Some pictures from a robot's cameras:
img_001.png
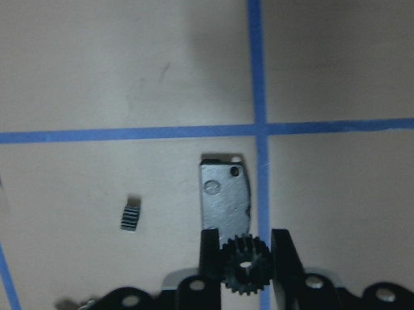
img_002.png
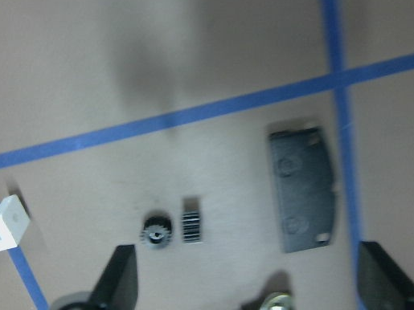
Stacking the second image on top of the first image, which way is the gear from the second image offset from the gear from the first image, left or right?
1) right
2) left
2
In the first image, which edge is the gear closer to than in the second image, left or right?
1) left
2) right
2
